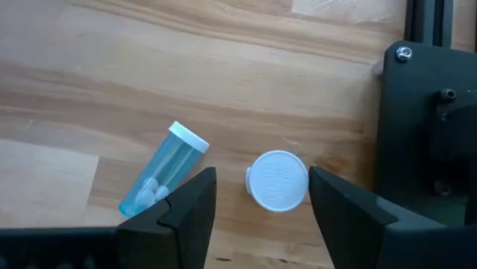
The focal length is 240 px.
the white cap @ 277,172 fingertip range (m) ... 0.008
